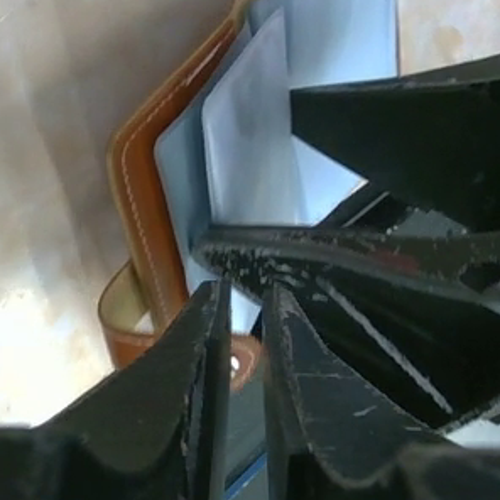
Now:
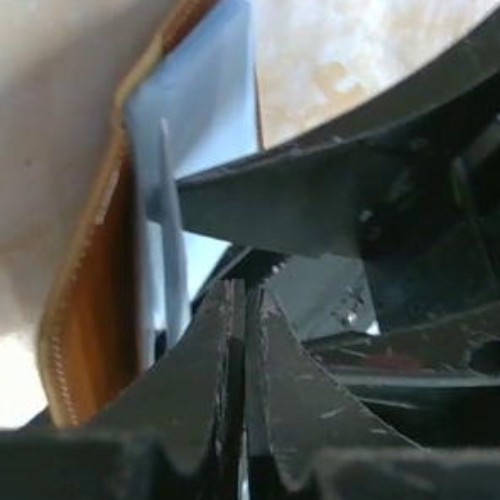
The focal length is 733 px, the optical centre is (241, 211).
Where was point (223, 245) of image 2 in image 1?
[352, 183]
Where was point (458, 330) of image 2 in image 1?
moved
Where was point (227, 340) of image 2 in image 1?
on the gripper
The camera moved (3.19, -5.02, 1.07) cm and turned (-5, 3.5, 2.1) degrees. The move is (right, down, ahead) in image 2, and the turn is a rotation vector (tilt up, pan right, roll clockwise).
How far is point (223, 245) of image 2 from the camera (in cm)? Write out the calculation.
Same point in image 1: (352, 183)
Lens distortion: small
Corrected for the turn = (352, 183) rotated by (5, -3.5, -2.1) degrees = (305, 116)
Parallax in y = 116 - 245 = -129 px
Pixels from centre = 116 - 211 = -95 px
Depth = (focal length * move down - pixels from centre * move ahead) / parallax = (733 * (-5.02) - (-95) * 1.07) / (-129) = (-3679.66 - (-101.65)) / (-129) = -3578.01 / (-129) = 27.7 cm
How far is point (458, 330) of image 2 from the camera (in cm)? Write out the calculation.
Same point in image 1: it moved, so can't triangulate
Estimated depth: about 15.7 cm
